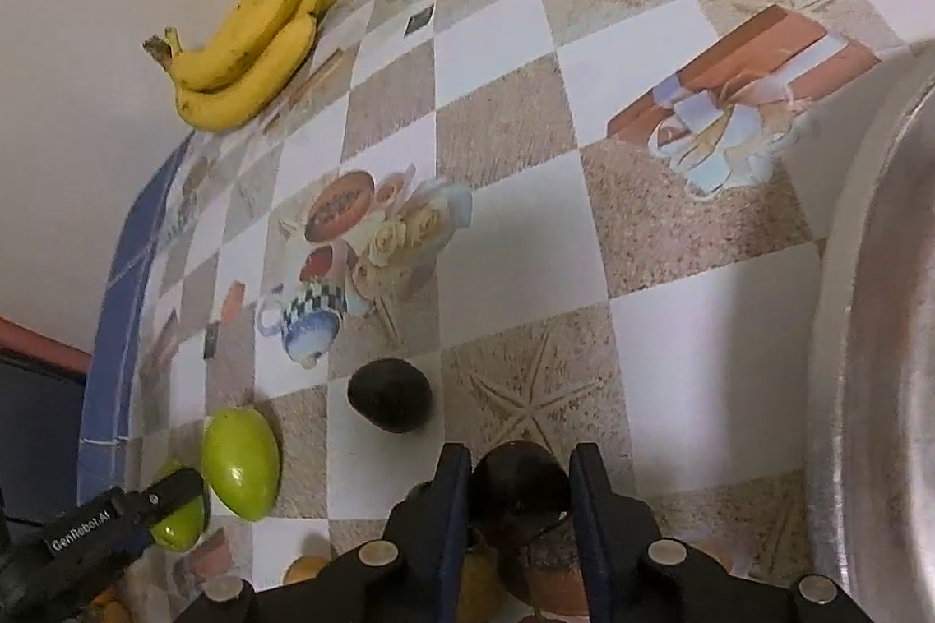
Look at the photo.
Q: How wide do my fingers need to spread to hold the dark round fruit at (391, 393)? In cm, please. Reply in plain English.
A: My estimate is 3.0 cm.
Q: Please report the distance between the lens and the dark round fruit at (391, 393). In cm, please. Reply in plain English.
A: Depth: 16.7 cm.
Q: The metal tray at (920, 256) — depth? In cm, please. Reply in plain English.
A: Roughly 10.0 cm from the viewpoint.
